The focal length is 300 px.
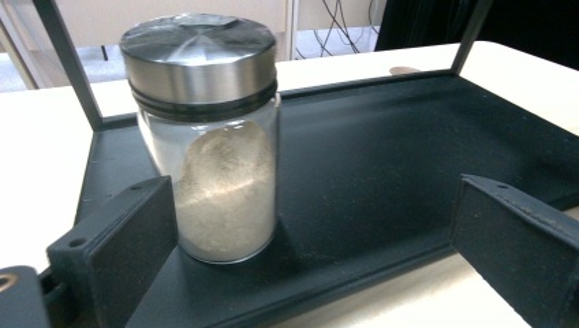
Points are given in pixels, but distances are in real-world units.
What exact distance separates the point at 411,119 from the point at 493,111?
9.2 cm

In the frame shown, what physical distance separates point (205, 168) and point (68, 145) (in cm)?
19.2

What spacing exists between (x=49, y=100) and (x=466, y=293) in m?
0.395

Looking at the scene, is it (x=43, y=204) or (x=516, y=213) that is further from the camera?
(x=43, y=204)

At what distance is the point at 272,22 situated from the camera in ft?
4.794

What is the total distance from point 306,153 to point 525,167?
0.555ft

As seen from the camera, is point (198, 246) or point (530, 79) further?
point (530, 79)

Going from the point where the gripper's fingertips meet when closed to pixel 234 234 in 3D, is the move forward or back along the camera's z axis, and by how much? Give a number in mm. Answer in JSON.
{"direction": "forward", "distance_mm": 34}

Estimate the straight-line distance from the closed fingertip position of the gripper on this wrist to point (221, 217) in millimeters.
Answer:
51

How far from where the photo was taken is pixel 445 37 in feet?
3.708

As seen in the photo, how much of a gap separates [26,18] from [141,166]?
4.425 ft

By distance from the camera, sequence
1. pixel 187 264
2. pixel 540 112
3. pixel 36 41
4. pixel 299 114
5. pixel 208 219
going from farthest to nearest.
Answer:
pixel 36 41
pixel 540 112
pixel 299 114
pixel 187 264
pixel 208 219

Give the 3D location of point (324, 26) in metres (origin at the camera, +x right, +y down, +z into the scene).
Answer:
(0.181, -0.713, 1.529)

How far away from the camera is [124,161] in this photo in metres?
0.224

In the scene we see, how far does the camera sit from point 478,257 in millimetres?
80

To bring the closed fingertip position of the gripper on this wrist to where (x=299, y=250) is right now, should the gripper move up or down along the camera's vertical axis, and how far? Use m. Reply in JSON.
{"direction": "down", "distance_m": 0.040}

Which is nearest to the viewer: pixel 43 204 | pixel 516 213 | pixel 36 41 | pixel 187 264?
pixel 516 213

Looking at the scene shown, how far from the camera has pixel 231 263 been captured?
0.158 meters

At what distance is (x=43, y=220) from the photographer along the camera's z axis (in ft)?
0.595

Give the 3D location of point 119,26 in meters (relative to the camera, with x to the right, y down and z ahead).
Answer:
(-0.723, -0.588, 1.254)

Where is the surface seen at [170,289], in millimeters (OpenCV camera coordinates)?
(-59, 62, 146)

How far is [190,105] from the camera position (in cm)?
10.4

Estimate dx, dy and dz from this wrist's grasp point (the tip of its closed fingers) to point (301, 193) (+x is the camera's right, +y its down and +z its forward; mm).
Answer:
(-2, 12, 86)

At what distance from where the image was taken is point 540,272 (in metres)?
0.063

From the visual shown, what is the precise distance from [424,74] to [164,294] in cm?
34.3

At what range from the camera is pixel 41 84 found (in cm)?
128.8

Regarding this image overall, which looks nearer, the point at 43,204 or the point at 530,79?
the point at 43,204
